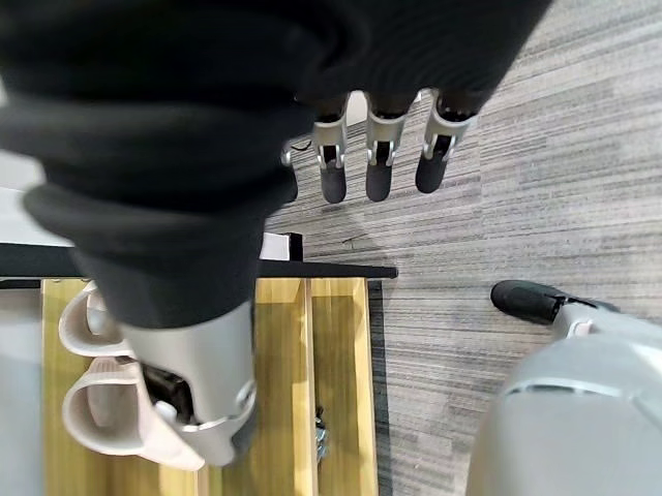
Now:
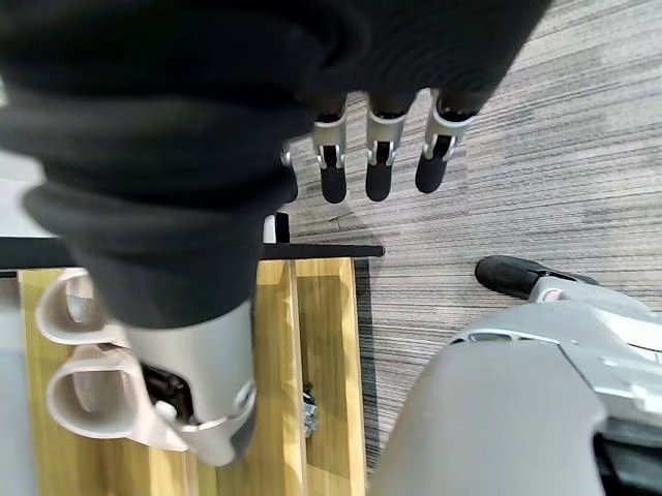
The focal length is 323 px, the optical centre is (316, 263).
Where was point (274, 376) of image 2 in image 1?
[287, 397]
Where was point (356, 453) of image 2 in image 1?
[368, 483]
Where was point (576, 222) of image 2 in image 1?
[594, 248]
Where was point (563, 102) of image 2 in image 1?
[576, 131]
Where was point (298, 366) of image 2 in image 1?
[311, 386]
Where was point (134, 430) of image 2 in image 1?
[147, 447]
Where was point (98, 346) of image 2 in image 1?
[115, 359]
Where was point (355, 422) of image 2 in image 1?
[367, 449]
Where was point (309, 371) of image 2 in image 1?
[321, 393]
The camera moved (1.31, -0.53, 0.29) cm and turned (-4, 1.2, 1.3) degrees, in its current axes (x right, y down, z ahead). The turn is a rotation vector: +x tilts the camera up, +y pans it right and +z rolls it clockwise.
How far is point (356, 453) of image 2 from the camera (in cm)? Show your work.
In image 1: (368, 483)
Lens distortion: small
Corrected for the turn = (368, 483) rotated by (4, -1.2, -1.3) degrees = (363, 450)
Parallax in x = 363 - 356 = 7 px, too small to triangulate
Depth ≈ 60.9 cm
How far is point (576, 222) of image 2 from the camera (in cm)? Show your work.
In image 1: (594, 248)
Lens distortion: small
Corrected for the turn = (594, 248) rotated by (4, -1.2, -1.3) degrees = (583, 220)
Parallax in x = 583 - 576 = 7 px, too small to triangulate
Depth ≈ 48.7 cm
